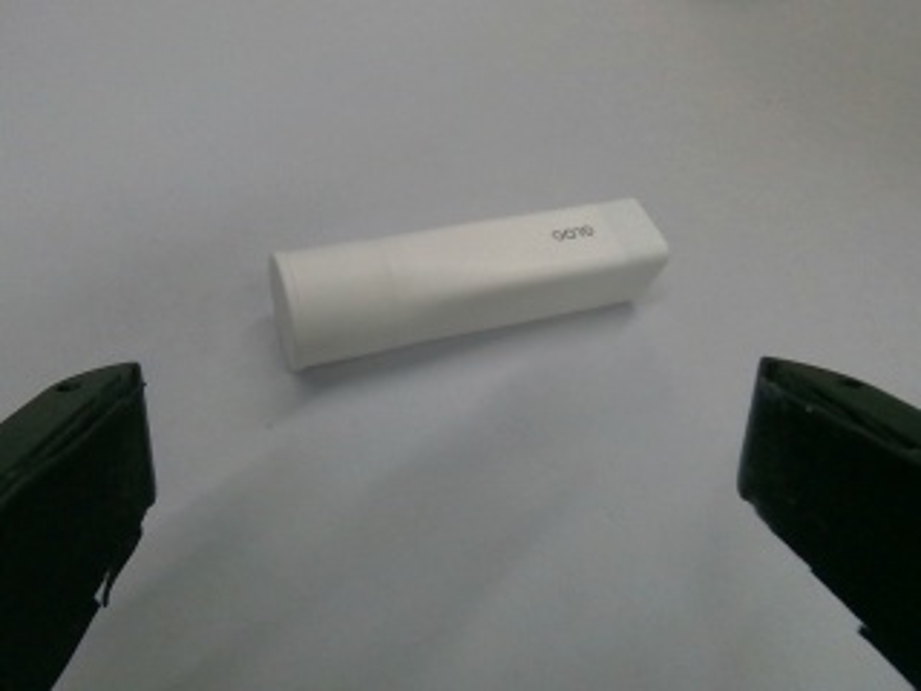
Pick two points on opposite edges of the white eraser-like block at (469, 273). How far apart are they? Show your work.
Real span ≈ 2.4 cm
Edges: (459, 224), (481, 329)
Span in the image = √((481 - 459)² + (329 - 224)²) = 107 px
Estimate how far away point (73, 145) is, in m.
0.170
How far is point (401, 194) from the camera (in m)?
0.173
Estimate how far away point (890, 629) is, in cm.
6.8
